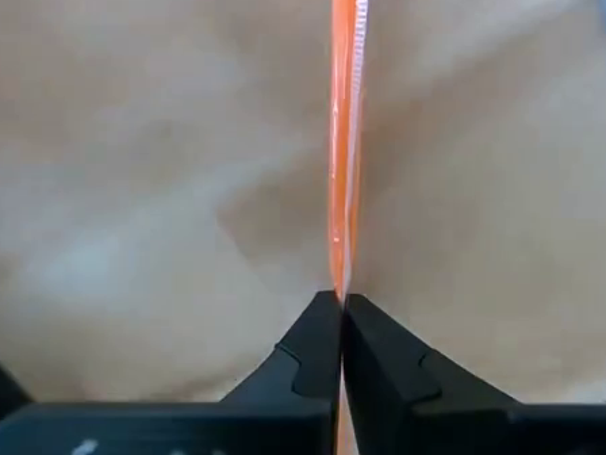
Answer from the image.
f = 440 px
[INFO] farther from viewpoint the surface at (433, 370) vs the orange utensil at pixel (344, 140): the orange utensil at pixel (344, 140)
